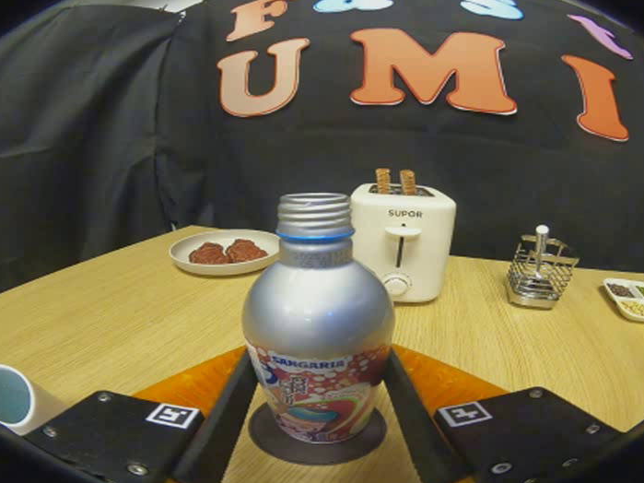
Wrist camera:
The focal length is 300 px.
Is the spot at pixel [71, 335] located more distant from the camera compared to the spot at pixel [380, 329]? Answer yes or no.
yes
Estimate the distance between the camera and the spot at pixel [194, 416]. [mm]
roughly 73 millimeters
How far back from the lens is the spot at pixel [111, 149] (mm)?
roughly 696 millimeters
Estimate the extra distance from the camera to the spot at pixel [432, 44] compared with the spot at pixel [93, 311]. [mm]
roughly 196 millimeters
